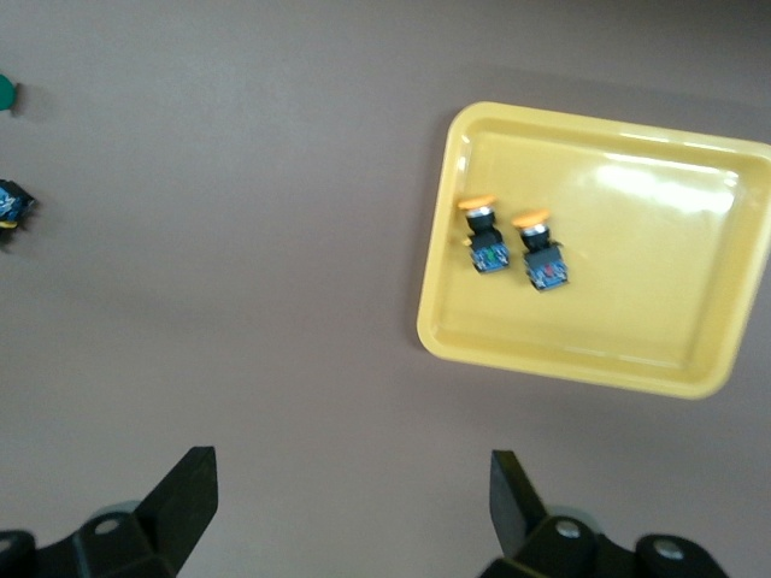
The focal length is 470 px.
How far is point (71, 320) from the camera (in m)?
0.553
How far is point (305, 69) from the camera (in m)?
0.482
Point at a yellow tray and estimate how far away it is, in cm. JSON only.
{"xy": [676, 276], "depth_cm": 50.0}
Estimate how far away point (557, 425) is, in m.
0.540
